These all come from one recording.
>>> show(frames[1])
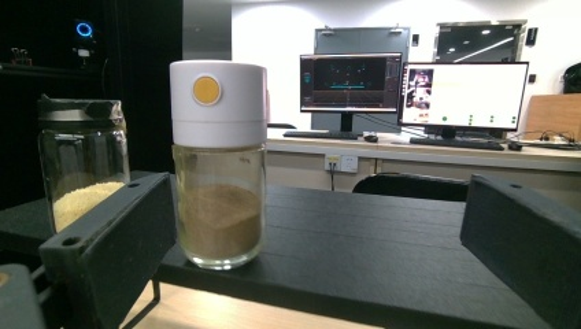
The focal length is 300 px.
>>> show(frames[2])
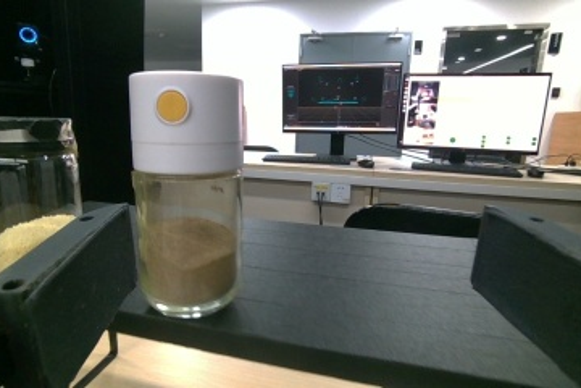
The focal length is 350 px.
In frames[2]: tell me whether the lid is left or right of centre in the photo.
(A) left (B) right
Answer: (A) left
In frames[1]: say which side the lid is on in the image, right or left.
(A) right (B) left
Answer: (B) left
